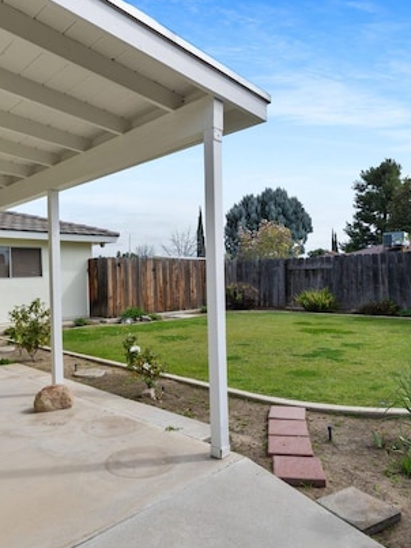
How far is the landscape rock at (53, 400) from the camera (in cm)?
431.2
